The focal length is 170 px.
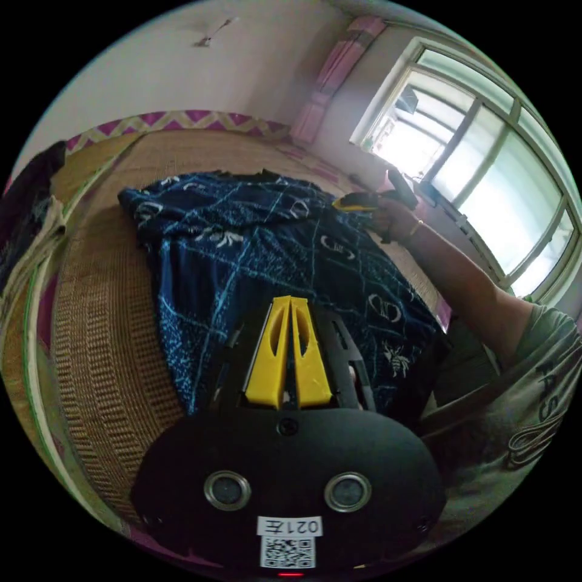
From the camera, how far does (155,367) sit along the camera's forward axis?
16.1 centimetres

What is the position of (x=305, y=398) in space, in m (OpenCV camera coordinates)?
(0.005, 0.040, 0.061)

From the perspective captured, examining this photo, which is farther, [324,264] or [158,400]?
[324,264]

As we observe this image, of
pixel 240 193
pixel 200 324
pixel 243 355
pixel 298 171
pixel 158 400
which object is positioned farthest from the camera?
pixel 298 171

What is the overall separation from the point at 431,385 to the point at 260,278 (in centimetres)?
46.4

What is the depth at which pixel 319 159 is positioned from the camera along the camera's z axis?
1.48 meters

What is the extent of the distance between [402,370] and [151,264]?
1.649ft

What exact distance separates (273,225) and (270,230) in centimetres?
2.7

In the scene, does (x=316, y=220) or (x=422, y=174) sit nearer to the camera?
(x=316, y=220)

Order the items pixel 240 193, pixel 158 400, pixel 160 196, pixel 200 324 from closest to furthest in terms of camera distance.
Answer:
pixel 158 400 < pixel 200 324 < pixel 160 196 < pixel 240 193

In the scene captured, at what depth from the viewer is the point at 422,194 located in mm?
1021

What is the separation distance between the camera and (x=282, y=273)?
0.32 meters

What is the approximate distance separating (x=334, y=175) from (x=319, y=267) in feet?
4.13

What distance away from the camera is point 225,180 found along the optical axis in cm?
45.0

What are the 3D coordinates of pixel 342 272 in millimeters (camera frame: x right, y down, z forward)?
(115, -57, 384)

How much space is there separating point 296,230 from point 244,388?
41.3 cm

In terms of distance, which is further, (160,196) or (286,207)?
(286,207)

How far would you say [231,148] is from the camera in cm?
76.4

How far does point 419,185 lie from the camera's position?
1017 millimetres

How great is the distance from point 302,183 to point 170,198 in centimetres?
49.5

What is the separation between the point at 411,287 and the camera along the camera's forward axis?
0.47 m

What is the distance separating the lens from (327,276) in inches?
13.97

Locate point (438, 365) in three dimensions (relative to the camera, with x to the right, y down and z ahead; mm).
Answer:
(398, 186, 340)
